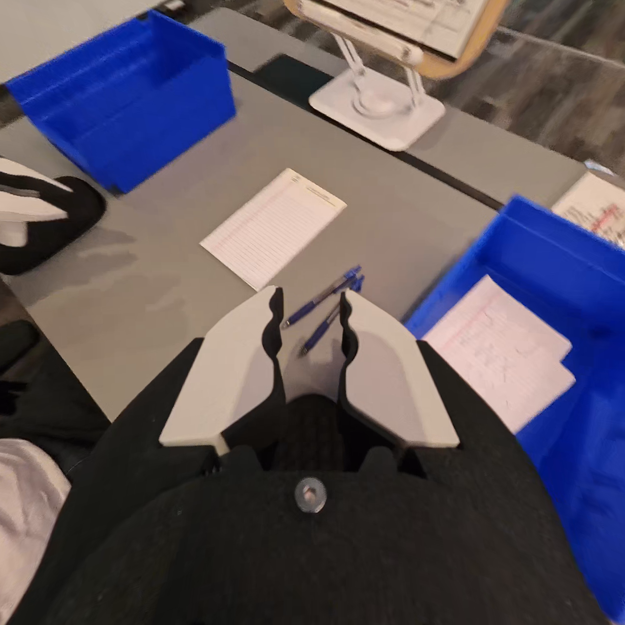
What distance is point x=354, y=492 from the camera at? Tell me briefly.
I'd estimate 4.9 cm.
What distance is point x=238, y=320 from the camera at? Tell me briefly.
I'd estimate 10.0 cm.
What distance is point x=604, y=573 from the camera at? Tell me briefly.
I'd estimate 18.3 cm.
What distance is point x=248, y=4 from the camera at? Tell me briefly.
I'd estimate 222.6 cm.
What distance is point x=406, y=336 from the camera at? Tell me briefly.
I'd estimate 9.5 cm.
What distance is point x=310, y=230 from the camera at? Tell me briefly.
I'd estimate 40.6 cm.
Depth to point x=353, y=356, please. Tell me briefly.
Point x=353, y=356 sits about 8.9 cm away.
